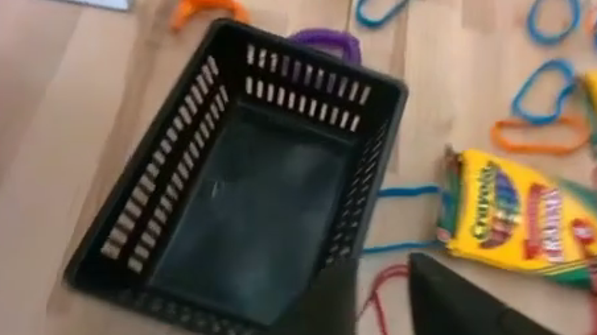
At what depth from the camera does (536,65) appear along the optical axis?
317 millimetres

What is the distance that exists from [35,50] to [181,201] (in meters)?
0.140

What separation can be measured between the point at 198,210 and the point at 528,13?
0.302m

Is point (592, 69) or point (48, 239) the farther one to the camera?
point (592, 69)

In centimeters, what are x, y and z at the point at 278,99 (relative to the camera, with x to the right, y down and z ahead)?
(-1.2, -4.2, 27.1)

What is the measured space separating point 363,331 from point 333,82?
140 mm

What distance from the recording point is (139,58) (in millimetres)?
291

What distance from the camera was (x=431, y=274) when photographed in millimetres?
88

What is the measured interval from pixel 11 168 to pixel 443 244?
0.248m

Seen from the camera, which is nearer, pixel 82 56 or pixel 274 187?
pixel 274 187

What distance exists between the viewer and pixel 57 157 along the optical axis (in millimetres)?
258

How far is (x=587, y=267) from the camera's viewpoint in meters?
0.233

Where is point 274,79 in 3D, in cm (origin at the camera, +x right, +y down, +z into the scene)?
(-1.3, -5.1, 25.9)

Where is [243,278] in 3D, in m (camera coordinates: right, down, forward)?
(-0.029, 0.061, 0.234)

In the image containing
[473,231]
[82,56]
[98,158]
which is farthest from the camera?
[82,56]

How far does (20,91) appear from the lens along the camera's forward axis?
0.274 m

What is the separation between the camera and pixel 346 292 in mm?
80

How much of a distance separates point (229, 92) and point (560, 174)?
0.745 feet

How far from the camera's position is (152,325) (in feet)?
0.728

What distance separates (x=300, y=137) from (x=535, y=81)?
18.8 cm

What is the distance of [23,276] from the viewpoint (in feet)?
0.750

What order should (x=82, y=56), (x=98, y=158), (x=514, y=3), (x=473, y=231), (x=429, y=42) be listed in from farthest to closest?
(x=514, y=3) → (x=429, y=42) → (x=82, y=56) → (x=98, y=158) → (x=473, y=231)
